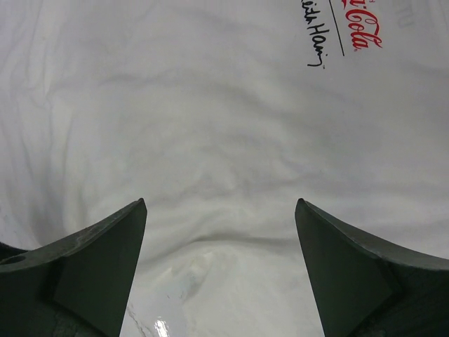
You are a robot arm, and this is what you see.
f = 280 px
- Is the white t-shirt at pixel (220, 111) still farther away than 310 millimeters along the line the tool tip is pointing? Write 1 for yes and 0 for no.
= 0
